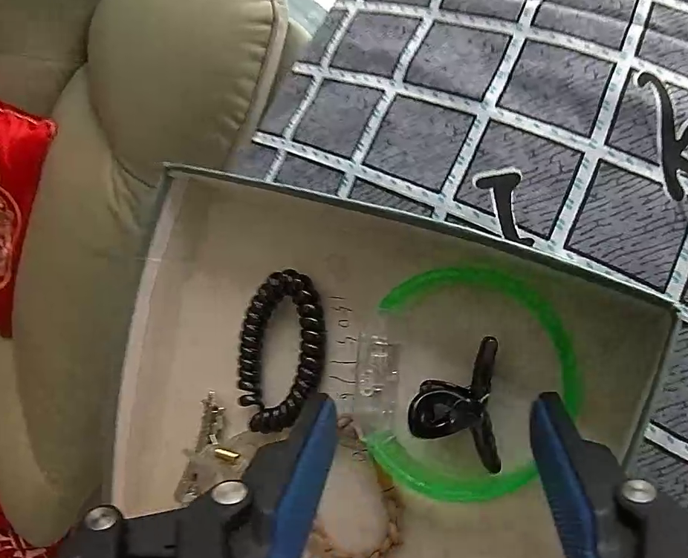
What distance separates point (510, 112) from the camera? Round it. 15 cm
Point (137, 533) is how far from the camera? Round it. 7 cm
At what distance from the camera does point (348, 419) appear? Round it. 16 cm
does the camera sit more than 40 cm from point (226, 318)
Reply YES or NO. NO
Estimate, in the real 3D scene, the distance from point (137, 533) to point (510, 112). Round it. 17 cm
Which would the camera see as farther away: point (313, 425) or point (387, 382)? Point (387, 382)
